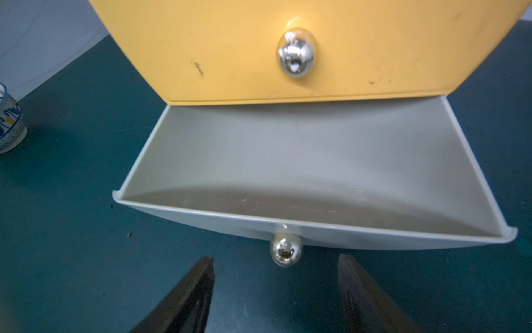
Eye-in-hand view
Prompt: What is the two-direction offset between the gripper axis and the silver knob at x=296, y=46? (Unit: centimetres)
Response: 0.9 centimetres right / 9.5 centimetres up

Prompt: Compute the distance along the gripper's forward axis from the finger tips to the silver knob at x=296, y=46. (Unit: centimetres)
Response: 5.1 centimetres

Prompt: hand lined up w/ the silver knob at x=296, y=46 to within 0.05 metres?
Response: no

